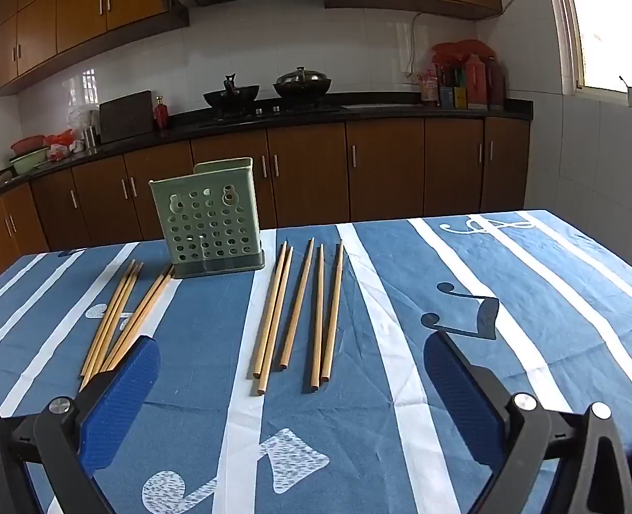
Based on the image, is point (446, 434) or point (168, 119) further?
point (168, 119)

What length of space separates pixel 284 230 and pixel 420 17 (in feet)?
6.737

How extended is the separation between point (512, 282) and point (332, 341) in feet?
0.830

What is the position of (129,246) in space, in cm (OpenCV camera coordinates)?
(-34.4, -1.7, 51.6)

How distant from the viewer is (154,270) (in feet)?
1.428

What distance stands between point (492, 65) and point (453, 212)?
3.257 feet

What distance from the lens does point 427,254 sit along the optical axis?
1.441 ft

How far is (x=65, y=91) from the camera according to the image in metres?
1.551

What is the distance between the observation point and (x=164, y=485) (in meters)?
0.160

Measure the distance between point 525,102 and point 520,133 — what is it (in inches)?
8.50

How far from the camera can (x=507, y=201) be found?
1674 millimetres

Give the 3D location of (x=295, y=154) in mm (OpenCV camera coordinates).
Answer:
(-95, -484, 1455)

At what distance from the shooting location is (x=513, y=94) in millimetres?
1535

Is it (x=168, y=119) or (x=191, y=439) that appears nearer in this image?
(x=191, y=439)

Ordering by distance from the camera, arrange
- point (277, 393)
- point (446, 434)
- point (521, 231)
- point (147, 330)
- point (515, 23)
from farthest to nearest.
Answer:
1. point (515, 23)
2. point (521, 231)
3. point (147, 330)
4. point (277, 393)
5. point (446, 434)

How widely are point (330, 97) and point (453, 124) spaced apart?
0.816m

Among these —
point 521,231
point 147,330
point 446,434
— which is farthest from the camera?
point 521,231

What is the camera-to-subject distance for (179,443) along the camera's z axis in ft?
0.640

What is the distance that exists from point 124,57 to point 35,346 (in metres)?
2.143

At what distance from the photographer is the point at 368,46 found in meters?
1.708

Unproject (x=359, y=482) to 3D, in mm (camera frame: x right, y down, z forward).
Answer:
(31, 149, 170)

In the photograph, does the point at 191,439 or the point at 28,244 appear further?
the point at 28,244

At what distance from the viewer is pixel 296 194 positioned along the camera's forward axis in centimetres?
155.0
